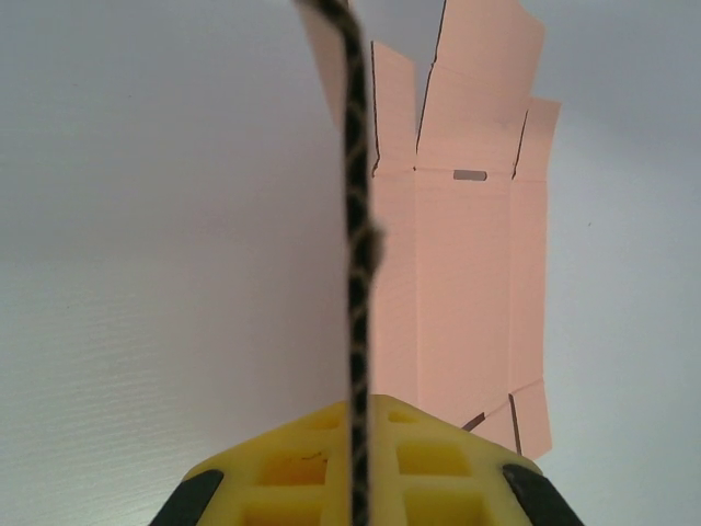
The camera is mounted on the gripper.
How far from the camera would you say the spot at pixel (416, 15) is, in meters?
Around 0.276 meters
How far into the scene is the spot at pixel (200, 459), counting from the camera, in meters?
Around 0.195 meters
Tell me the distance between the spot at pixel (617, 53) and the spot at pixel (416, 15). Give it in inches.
Around 9.0 inches
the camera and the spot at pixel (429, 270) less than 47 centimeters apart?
Yes
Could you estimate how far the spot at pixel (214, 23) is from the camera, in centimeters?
Around 21.4 centimeters
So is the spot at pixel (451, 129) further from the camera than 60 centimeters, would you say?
No
